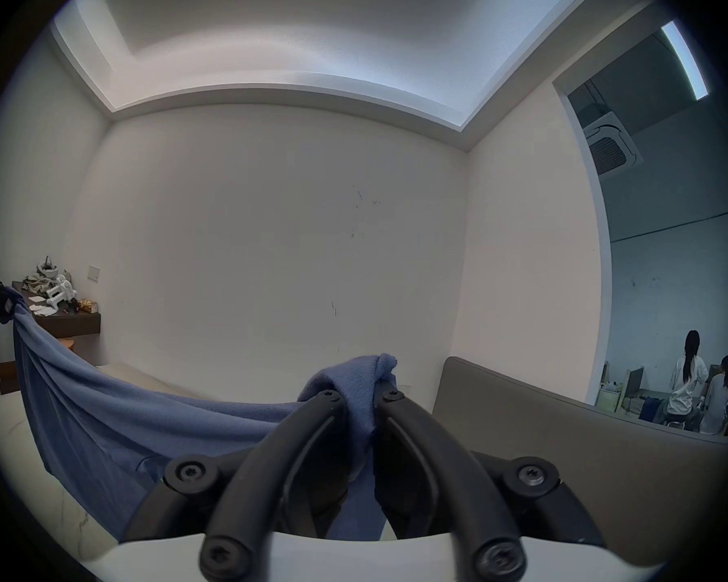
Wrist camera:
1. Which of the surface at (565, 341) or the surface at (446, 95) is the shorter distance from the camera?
The surface at (565, 341).
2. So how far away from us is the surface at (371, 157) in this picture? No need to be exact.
~1213 mm.
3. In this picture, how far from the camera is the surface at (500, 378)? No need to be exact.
~756 mm.
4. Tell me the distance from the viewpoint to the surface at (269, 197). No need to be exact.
~1105 mm.
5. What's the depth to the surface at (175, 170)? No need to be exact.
~1000 mm.
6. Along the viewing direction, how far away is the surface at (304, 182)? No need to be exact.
~1141 mm.
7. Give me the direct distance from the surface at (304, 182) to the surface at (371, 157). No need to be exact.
~425 mm.
